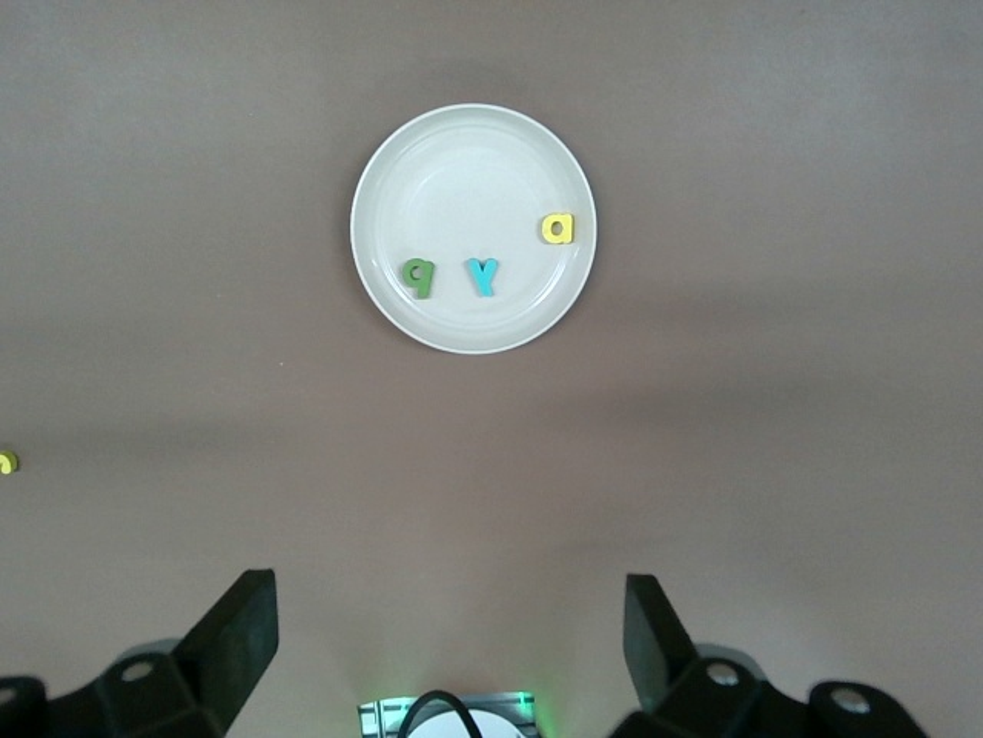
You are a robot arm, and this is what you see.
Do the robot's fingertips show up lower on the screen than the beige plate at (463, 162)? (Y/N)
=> Y.
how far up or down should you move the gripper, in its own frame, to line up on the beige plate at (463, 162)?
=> Up by 190 mm.
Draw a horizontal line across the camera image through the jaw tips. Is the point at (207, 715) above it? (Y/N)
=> N.
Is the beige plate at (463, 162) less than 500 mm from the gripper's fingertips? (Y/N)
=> Y.
